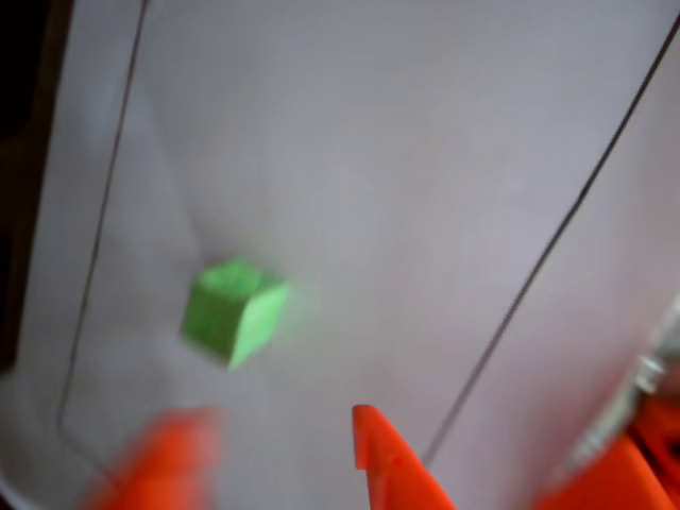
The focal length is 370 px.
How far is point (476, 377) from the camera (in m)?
0.189
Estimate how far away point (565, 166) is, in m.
0.158
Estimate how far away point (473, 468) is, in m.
0.200
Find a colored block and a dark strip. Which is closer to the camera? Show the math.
Colored block: pixel (235, 310), depth ≈ 16.8 cm
Dark strip: pixel (27, 159), depth ≈ 20.7 cm
Comparison: 16.8 < 20.7
Closer: colored block
